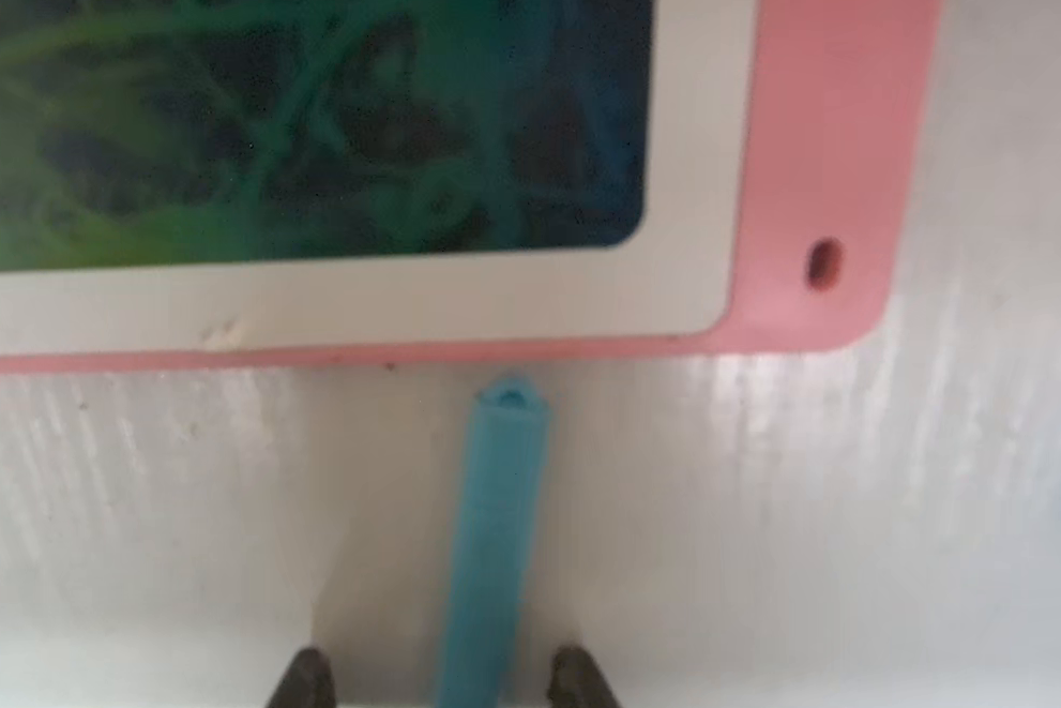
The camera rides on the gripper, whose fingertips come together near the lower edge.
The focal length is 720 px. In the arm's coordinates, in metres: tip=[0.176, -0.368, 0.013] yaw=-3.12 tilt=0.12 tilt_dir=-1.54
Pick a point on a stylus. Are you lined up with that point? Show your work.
Stylus: at (478, 589)
Spot straight below the gripper: (442, 687)
Error right in the picture ≈ 0.004 m
Error up in the picture ≈ 0.017 m
Picture right, in the arm's axes = (cos(yaw), sin(yaw)) = (cos(-3.12), sin(-3.12)) = (-1.000, -0.022)
Picture up, in the arm's axes = (-sin(yaw), cos(yaw)) = (0.022, -1.000)
Move = error right · picture right + error up · picture up = 0.004 · (-1.000, -0.022) + 0.017 · (0.022, -1.000) = (-0.004, -0.017) m
Goal = tip + move = (0.176, -0.368) + (-0.004, -0.017) = (0.172, -0.385) m
Length of the move = √((-0.004)² + (-0.017)²) = 0.017 m
Lined up (within 0.02 m)? 0.017 < 0.02, so yes
